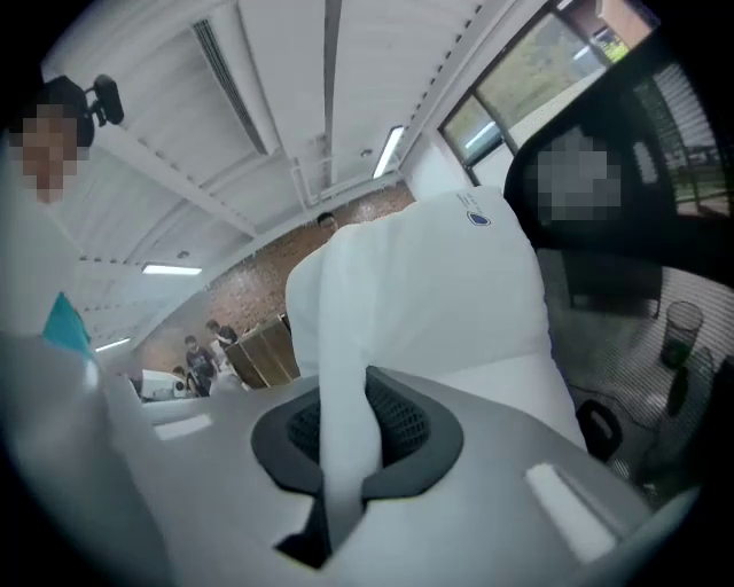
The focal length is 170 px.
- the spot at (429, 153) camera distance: 8.4ft.
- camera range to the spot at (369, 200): 11.5ft.
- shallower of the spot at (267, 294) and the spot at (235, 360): The spot at (235, 360).
